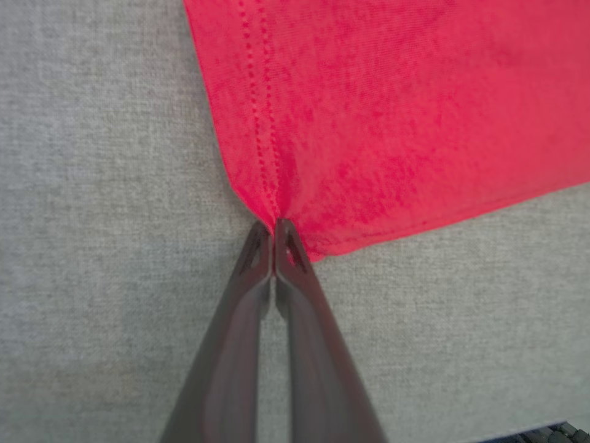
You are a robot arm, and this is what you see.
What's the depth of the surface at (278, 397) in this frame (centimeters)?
approximately 10.3cm
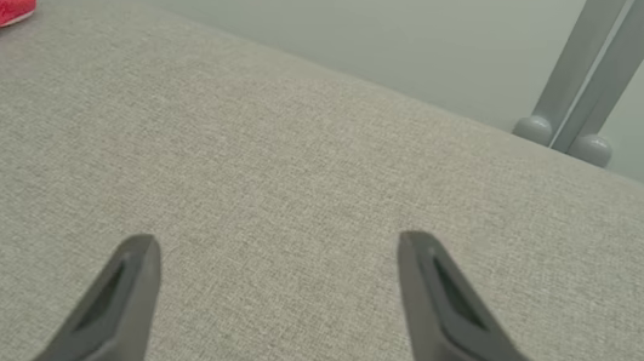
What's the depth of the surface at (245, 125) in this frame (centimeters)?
approximately 36.5cm
